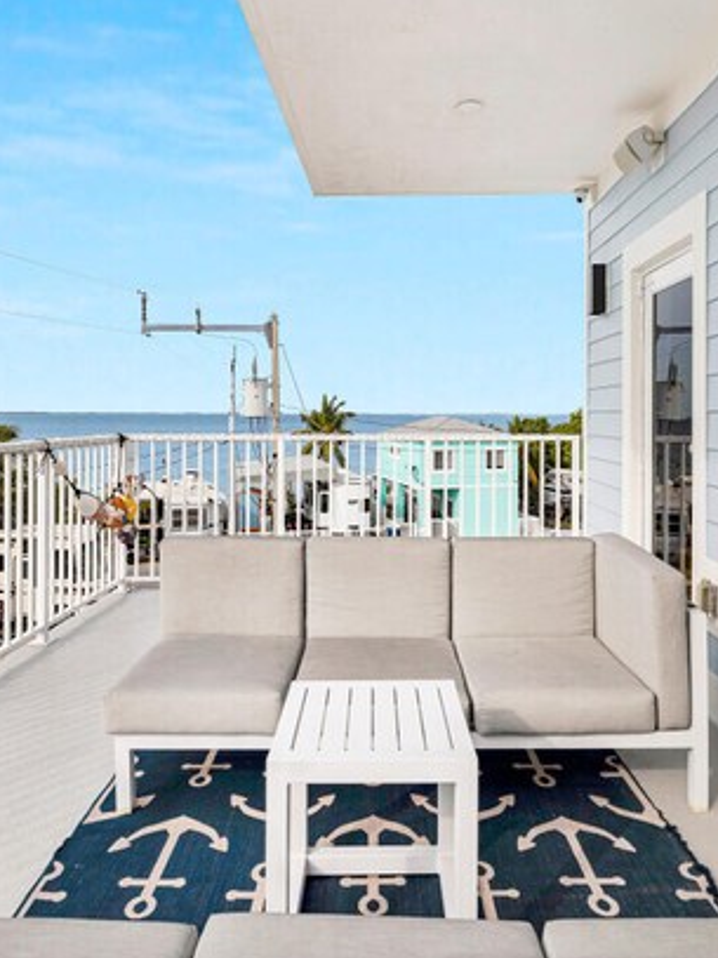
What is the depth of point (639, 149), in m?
3.641
